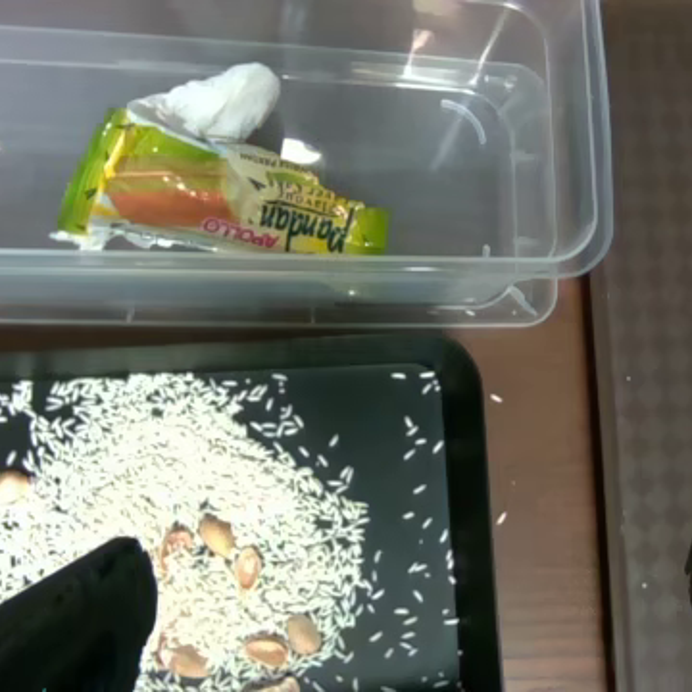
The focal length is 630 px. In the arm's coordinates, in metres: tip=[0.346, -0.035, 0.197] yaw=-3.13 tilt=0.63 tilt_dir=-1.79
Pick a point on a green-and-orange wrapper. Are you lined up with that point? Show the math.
Green-and-orange wrapper: at (212, 195)
Going straight down, the gripper lands at: (342, 484)
Offset right in the picture ≈ -0.062 m
Offset up in the picture ≈ 0.126 m
Picture right, in the arm's axes = (cos(yaw), sin(yaw)) = (cos(-3.13), sin(-3.13)) = (-1.000, -0.012)
Picture up, in the arm's axes = (-sin(yaw), cos(yaw)) = (0.012, -1.000)
Move = offset right · picture right + offset up · picture up = -0.062 · (-1.000, -0.012) + 0.126 · (0.012, -1.000) = (0.064, -0.125) m
Target = tip + move = (0.346, -0.035) + (0.064, -0.125) = (0.410, -0.160) m
Distance to move = √(0.064² + (-0.125)²) = 0.140 m
Lined up (within 0.02 m)? 0.140 ≥ 0.02, so no
